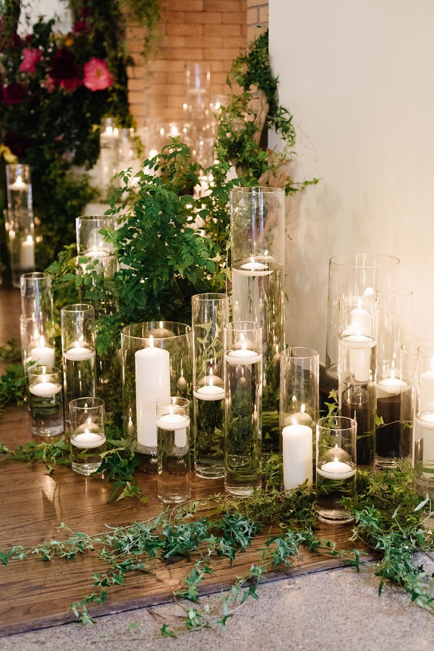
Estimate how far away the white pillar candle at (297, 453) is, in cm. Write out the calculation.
Edges: (296, 423), (297, 487)
Real span ≈ 15.7 cm
Apparent span = √((297 − 296)² + (487 − 423)²) = 64 px
Focal length ≈ 790 px
Distance = focal length × real span / apparent span = 790 × 15.7 / 64 = 193.8 cm
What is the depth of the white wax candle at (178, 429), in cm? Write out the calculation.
Edges: (178, 414), (178, 447)
Real span ≈ 8.2 cm
Apparent span = 447 − 414 = 33 px
Distance = focal length × real span / apparent span = 790 × 8.2 / 33 = 196.3 cm
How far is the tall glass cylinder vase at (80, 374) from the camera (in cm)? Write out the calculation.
Edges: (64, 306), (68, 430)
Real span ≈ 37.7 cm
Apparent span = √((68 − 64)² + (430 − 306)²) = 124 px
Distance = focal length × real span / apparent span = 790 × 37.7 / 124 = 240.2 cm
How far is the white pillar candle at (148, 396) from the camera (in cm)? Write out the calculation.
Edges: (152, 347), (152, 448)
Real span ≈ 27.9 cm
Apparent span = 448 − 347 = 101 px
Distance = focal length × real span / apparent span = 790 × 27.9 / 101 = 218.2 cm
